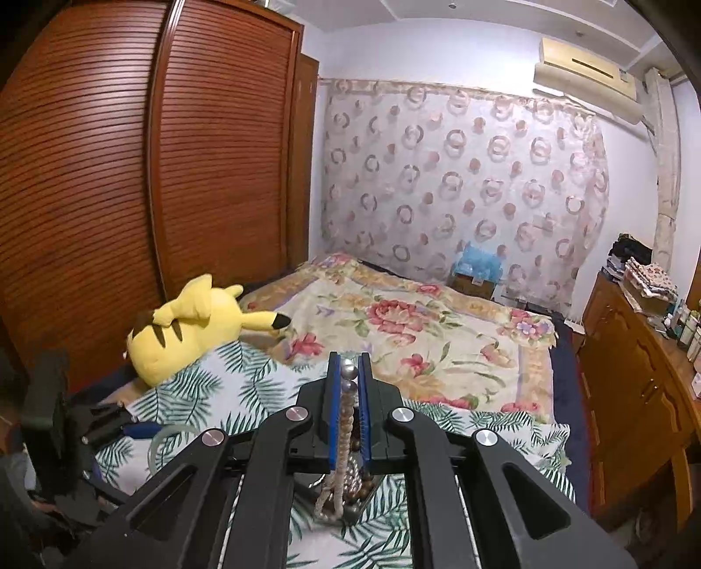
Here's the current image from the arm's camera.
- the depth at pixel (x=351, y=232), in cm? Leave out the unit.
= 230.4
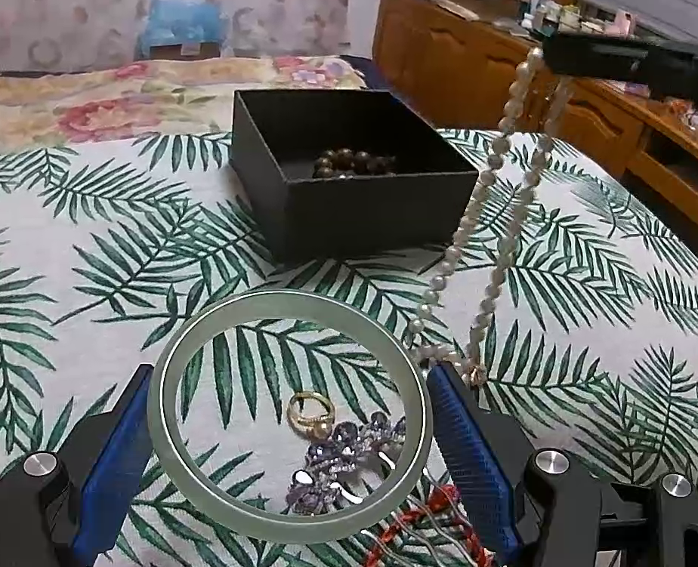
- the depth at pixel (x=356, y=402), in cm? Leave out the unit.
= 21.0
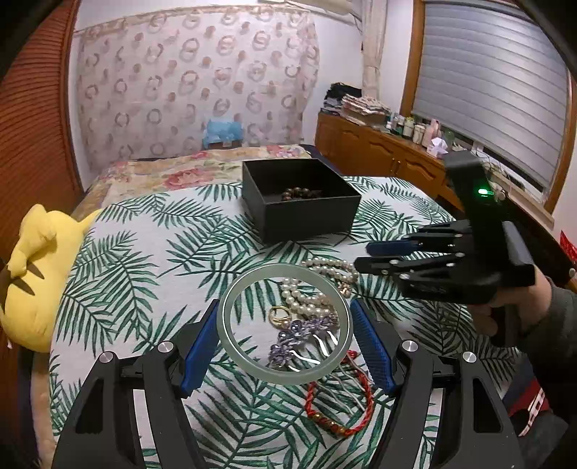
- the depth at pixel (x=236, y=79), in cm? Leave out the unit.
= 154.6
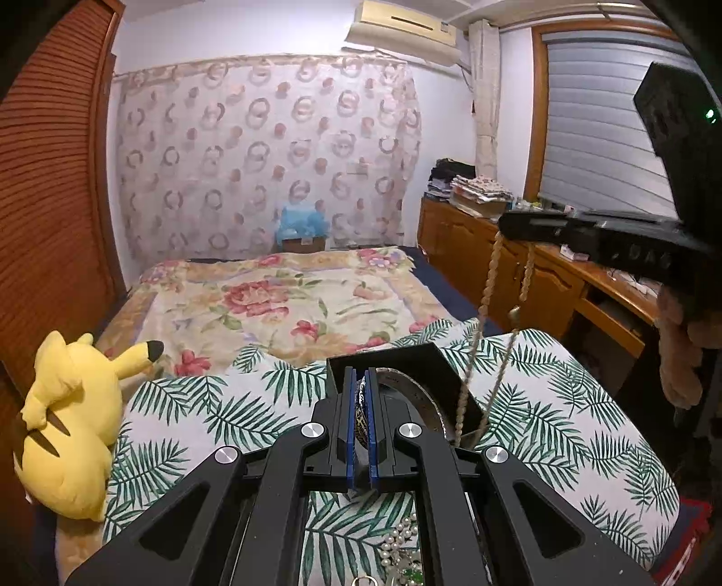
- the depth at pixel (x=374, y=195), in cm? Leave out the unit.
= 201.3
